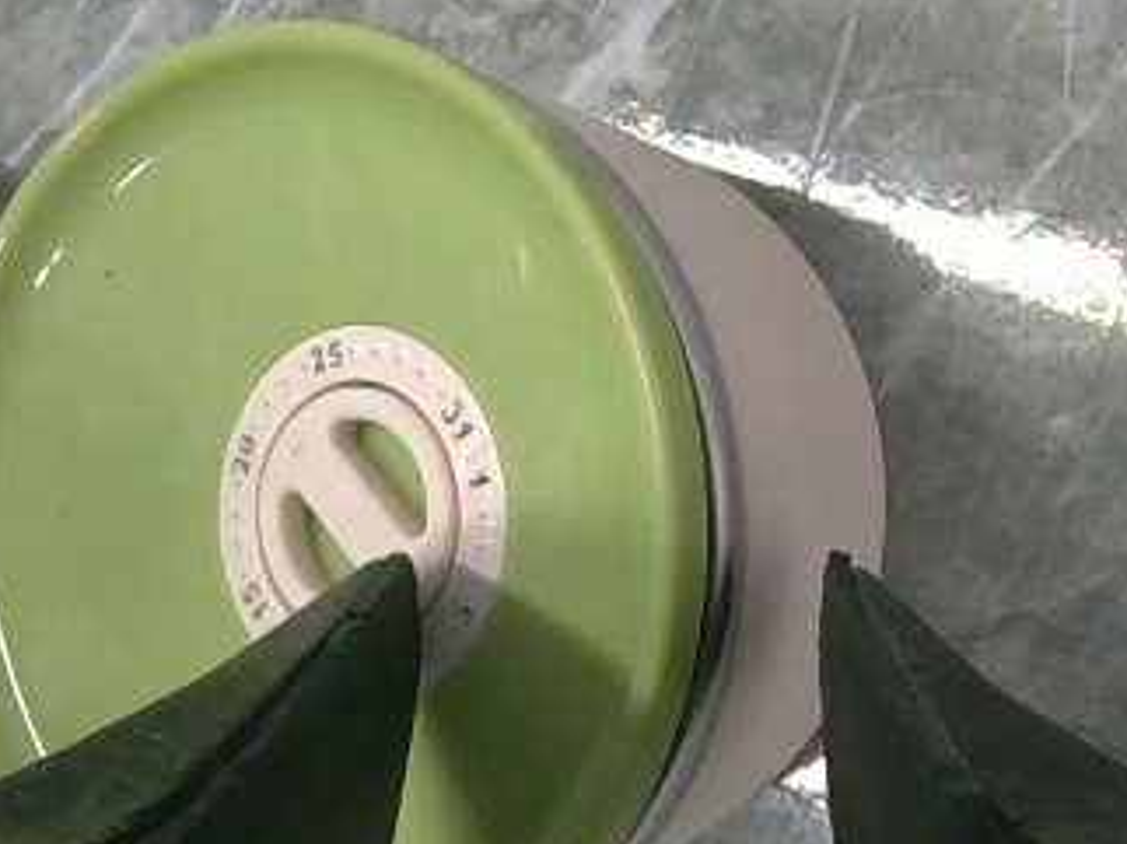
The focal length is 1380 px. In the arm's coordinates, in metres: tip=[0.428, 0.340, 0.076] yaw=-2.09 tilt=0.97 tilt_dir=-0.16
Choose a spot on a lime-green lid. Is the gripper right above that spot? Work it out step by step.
Lime-green lid: at (299, 180)
Spot straight below the gripper: (614, 598)
Gap right in the image: about -0.036 m
Gap up in the image: about 0.046 m
Image right, in the arm's axes = (cos(yaw), sin(yaw)) = (cos(-2.09), sin(-2.09)) = (-0.496, -0.868)
Image up, in the arm's axes = (-sin(yaw), cos(yaw)) = (0.868, -0.496)
Move = gap right * image right + gap up * image up = -0.036 * (-0.496, -0.868) + 0.046 * (0.868, -0.496) = (0.058, 0.008) m
Goal = tip + move = (0.428, 0.340) + (0.058, 0.008) = (0.486, 0.348) m
Length of the move = sqrt(0.058^2 + 0.008^2) = 0.059 m
Lined up (within 0.02 m)? 0.059 >= 0.02, so no
